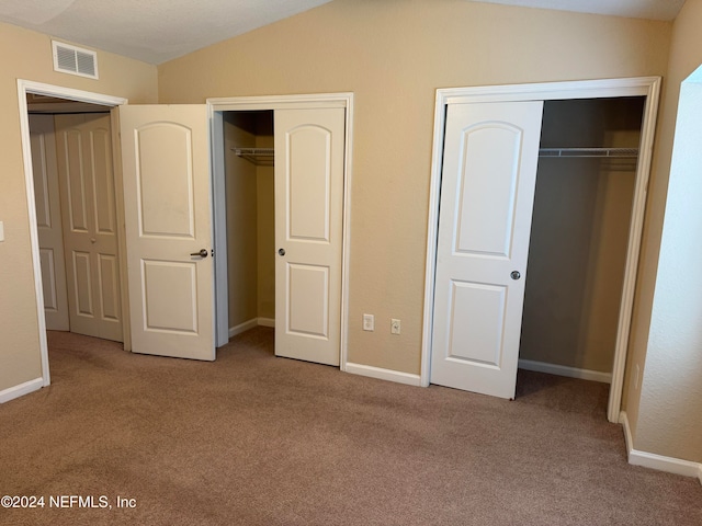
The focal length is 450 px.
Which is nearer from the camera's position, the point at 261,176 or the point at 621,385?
the point at 621,385

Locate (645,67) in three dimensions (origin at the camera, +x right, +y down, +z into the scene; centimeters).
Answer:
(168, -111, 259)

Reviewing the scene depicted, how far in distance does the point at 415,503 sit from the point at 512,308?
1513 millimetres

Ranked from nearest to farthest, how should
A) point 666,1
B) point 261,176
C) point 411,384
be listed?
point 666,1, point 411,384, point 261,176

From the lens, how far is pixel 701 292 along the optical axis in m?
2.22

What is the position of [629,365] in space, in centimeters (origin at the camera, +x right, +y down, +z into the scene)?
(170, 63, 278)

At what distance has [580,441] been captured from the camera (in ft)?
8.79

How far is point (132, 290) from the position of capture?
3812 millimetres

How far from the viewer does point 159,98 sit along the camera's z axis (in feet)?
12.7

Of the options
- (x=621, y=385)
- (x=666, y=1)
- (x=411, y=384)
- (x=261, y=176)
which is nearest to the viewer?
(x=666, y=1)

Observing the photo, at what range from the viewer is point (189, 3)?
117 inches

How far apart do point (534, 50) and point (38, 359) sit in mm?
3866

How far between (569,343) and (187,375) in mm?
3013

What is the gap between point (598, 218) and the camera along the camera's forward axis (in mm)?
3398

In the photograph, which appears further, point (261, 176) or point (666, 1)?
point (261, 176)

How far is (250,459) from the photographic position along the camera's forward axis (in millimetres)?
2416

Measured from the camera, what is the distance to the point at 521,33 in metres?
2.80

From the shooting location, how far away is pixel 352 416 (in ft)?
9.50

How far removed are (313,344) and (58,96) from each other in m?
2.57

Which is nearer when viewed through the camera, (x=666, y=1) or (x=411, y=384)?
(x=666, y=1)

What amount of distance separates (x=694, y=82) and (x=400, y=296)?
2.06 meters

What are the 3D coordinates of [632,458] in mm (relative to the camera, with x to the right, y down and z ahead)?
(1516, 1055, 2447)

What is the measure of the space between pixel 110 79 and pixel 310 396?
112 inches
